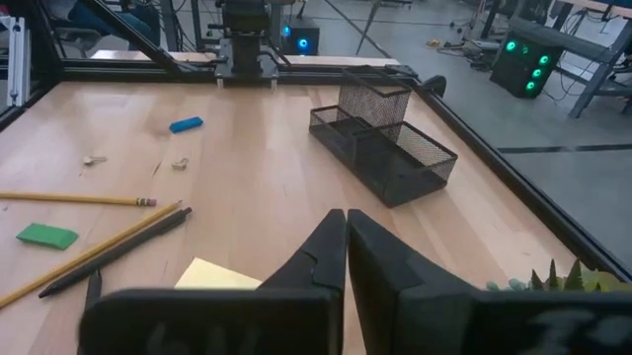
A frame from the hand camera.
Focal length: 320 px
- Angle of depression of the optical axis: 38 degrees
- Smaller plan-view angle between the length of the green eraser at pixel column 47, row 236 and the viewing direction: 83 degrees
